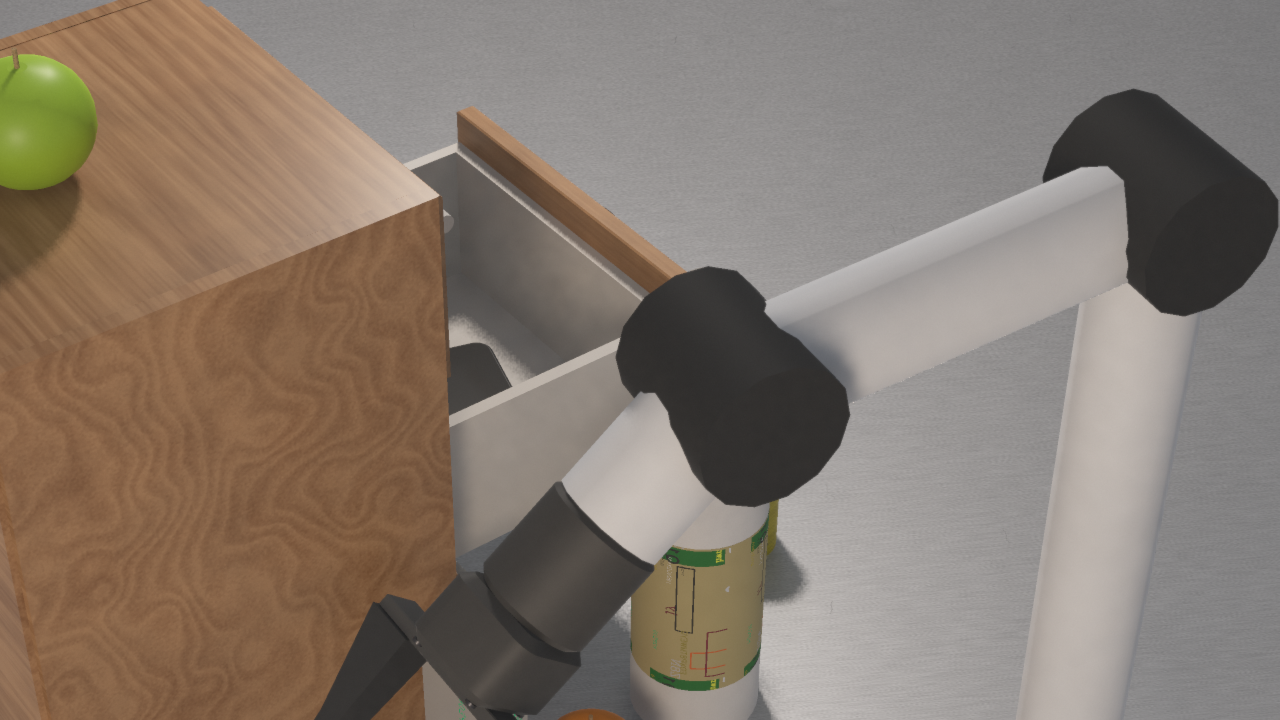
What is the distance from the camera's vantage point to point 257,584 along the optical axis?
121.3cm

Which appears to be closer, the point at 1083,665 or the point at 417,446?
the point at 1083,665

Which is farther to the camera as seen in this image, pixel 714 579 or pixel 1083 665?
pixel 714 579

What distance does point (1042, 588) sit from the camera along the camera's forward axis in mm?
1087

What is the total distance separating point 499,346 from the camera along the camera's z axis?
1.47 metres

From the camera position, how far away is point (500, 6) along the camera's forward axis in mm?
2055

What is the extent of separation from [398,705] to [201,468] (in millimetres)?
244

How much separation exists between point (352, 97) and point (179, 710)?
0.81 m

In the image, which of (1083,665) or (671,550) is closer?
(1083,665)

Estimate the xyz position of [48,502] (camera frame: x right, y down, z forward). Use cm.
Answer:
(-26.8, 6.5, 109.9)

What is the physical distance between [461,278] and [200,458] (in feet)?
1.31

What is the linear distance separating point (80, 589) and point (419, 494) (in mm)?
192

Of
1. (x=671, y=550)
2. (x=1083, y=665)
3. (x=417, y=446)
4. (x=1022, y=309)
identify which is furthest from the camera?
(x=671, y=550)

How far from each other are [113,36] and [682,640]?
45.1 cm

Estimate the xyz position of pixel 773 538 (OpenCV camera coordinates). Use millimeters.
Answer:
(84, 112, 1526)

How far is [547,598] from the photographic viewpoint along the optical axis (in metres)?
0.91

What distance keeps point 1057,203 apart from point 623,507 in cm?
20.5

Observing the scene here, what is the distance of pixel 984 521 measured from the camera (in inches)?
61.25

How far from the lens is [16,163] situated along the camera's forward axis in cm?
112.0

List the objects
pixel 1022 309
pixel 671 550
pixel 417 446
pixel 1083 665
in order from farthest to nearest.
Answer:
pixel 671 550
pixel 417 446
pixel 1083 665
pixel 1022 309

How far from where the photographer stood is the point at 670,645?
1.36 metres

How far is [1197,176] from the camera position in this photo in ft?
3.02

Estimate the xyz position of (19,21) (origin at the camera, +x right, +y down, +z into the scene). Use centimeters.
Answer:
(-51.9, -28.3, 202.6)
